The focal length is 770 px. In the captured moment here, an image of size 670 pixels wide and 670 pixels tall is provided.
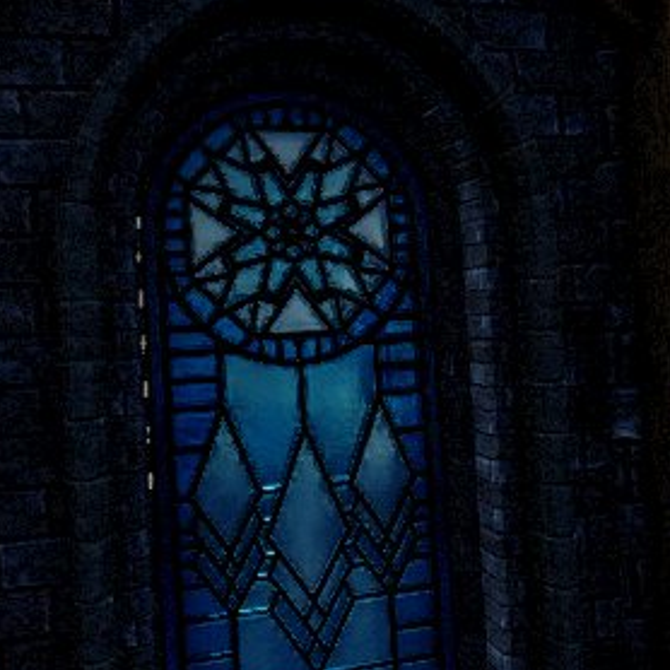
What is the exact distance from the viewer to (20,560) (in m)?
2.77

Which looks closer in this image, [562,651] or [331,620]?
[562,651]

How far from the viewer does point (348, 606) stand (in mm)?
3491

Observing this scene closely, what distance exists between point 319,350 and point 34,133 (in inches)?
57.8

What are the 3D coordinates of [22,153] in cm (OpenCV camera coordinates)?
(-113, -66, 276)

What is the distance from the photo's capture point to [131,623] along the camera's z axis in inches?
110

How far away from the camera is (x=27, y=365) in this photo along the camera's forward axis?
2.77 metres

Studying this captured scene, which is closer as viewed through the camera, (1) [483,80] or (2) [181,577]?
(1) [483,80]

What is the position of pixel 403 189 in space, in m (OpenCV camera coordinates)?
(0.32, -0.68, 3.55)

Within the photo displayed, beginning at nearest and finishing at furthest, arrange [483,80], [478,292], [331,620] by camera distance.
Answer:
[483,80] < [478,292] < [331,620]

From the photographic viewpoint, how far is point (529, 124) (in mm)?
3005

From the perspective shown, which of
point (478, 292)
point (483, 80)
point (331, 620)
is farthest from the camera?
point (331, 620)

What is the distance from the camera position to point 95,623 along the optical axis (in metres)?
2.57

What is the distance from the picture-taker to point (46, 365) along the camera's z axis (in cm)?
278

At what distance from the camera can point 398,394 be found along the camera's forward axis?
11.6ft

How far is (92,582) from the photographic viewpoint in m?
2.56

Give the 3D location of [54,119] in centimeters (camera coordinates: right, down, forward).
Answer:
(-103, -79, 278)

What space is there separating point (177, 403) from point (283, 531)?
732 mm

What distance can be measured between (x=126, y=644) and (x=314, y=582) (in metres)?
0.92

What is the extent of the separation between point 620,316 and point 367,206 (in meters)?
1.20

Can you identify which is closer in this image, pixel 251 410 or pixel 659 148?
pixel 659 148

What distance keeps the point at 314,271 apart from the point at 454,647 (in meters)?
1.85

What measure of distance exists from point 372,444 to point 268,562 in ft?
2.25
